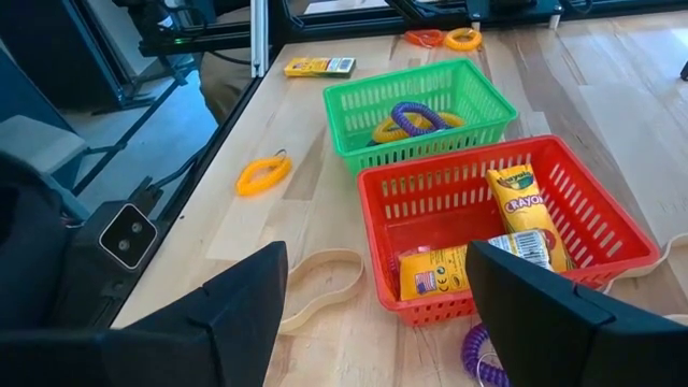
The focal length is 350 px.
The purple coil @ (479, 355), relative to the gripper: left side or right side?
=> right
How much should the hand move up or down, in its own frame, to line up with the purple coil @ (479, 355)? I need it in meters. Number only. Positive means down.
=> 0.112
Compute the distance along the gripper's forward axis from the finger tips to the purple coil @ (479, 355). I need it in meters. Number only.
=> 0.069
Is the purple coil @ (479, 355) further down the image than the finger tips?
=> yes
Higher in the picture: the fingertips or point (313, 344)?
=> the fingertips
